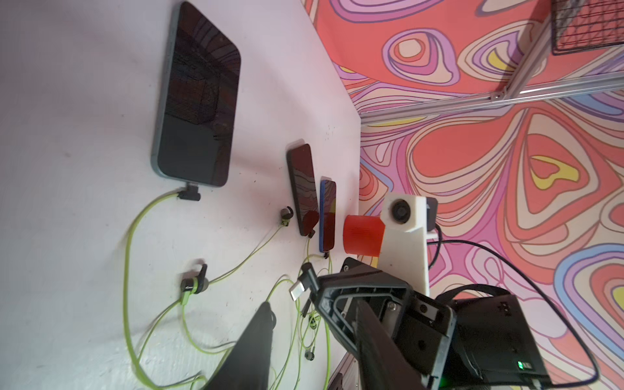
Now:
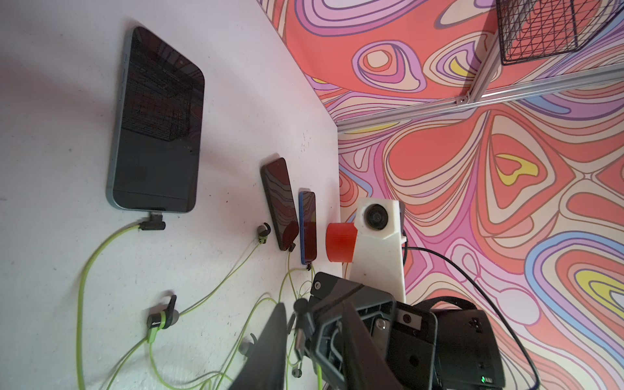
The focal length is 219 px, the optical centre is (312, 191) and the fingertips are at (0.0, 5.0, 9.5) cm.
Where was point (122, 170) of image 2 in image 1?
[165, 139]
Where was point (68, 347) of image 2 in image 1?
[116, 297]
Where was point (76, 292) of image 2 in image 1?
[123, 248]
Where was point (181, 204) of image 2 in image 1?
[215, 178]
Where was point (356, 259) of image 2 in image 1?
[383, 249]
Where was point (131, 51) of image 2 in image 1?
[177, 25]
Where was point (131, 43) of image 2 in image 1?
[178, 16]
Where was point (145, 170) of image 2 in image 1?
[184, 142]
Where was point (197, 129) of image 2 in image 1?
[222, 114]
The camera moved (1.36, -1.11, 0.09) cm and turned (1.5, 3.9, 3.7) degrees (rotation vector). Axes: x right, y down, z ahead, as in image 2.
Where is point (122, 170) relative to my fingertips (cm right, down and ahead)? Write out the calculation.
Match in image 1: (165, 139)
Lens distortion: small
Without the rotation = (165, 139) rotated by (-1.5, -3.9, -3.7) degrees = (140, 153)
Shift in x = 140 - 122 = 18 px
Pixels from centre = 140 - 312 = -172 px
Depth = (focal length × move right - pixels from centre × move ahead) / shift = (219 × 1.36 - (-172) × 0.09) / 18 = (297.84 - (-15.48)) / 18 = 313.32 / 18 = 17.4 cm
Right of the camera = (x - centre x) × depth / focal length = (122 - 312) × 17.4 / 219 = -15.1 cm
Down from the camera = (y - centre y) × depth / focal length = (170 - 191) × 17.4 / 219 = -1.7 cm
From the fingertips = (right, down, depth) - fingertips = (-15.1, -1.7, 17.4) - (0.0, 5.0, 9.5) = (-15.1, -6.7, 7.9) cm
Between the fingers? no
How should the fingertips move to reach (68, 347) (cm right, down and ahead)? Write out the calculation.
Match in image 1: (116, 297)
Lens distortion: small
Without the rotation = (116, 297) rotated by (-1.5, -3.9, -3.7) degrees = (92, 326)
Shift in x = 92 - 68 = 24 px
Pixels from centre = 92 - 312 = -220 px
Depth = (focal length × move right - pixels from centre × move ahead) / shift = (219 × 1.36 - (-220) × 0.09) / 24 = (297.84 - (-19.8)) / 24 = 317.64 / 24 = 13.2 cm
Right of the camera ≈ -14.8 cm
Down from the camera ≈ 8.8 cm
From the fingertips = (right, down, depth) - fingertips = (-14.8, 8.8, 13.2) - (0.0, 5.0, 9.5) = (-14.8, 3.8, 3.7) cm
Between the fingers? no
